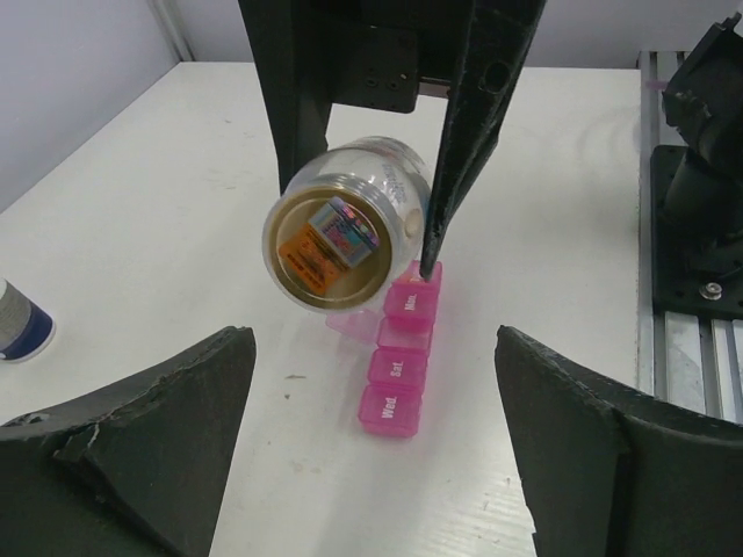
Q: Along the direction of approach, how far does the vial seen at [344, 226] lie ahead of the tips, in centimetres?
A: Roughly 1.1 cm.
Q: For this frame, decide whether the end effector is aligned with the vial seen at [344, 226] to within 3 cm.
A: Nope.
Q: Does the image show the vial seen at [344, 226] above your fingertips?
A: Yep.
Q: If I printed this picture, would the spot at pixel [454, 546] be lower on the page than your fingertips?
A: Yep.
